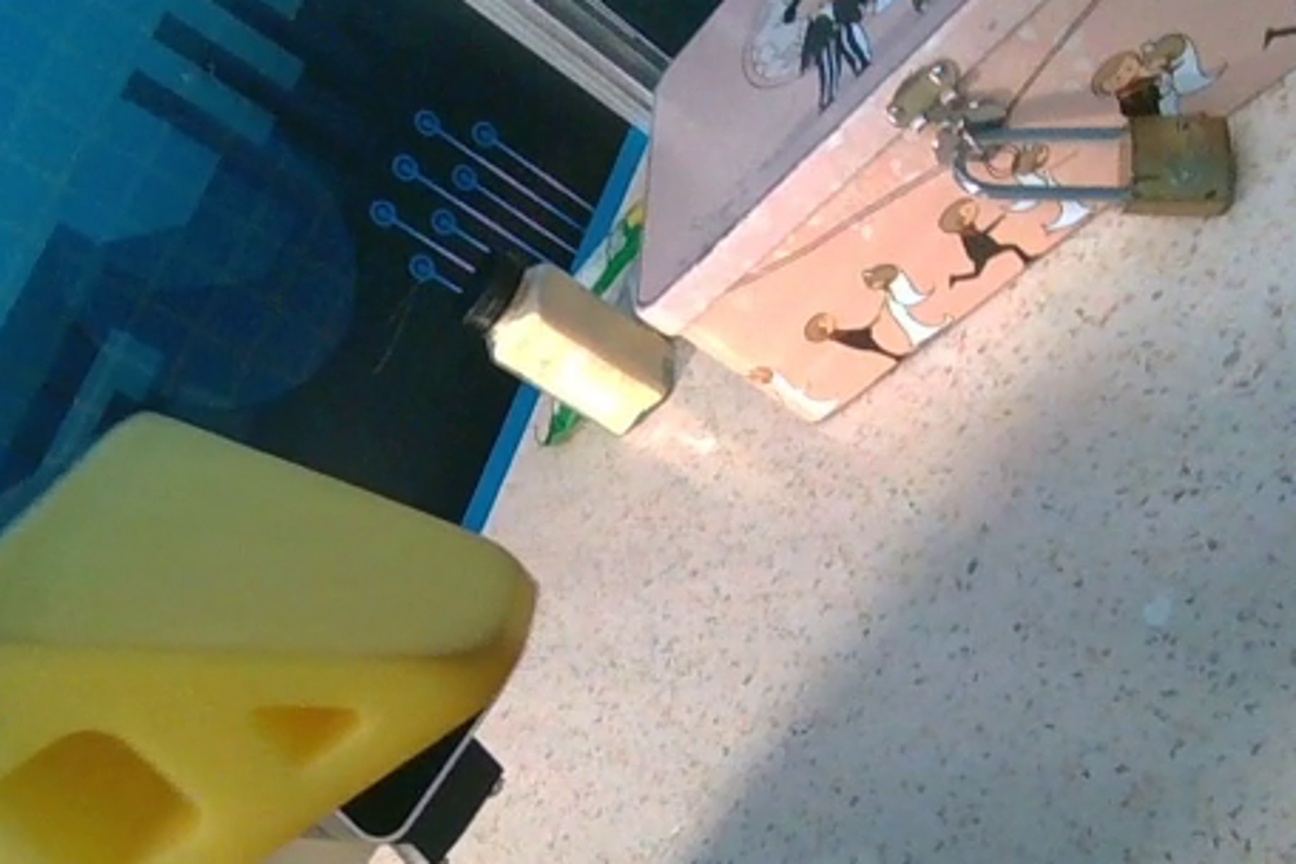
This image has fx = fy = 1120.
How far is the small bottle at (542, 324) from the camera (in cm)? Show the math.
Physical size ≈ 10.7 cm
Edge pixels: (475, 284), (663, 397)
Size in the image = sqrt((663 - 475)^2 + (397 - 284)^2) = 219 px
Depth = focal length * physical size / size in the image = 1120 * 10.7 / 219 = 54.7 cm
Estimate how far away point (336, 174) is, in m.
0.729
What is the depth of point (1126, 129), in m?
0.316
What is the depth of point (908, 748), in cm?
31.9
